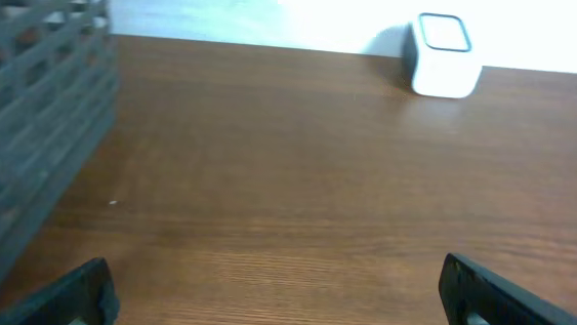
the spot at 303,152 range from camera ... 378 mm
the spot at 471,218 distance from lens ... 327 mm
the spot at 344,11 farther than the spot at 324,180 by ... 216 mm
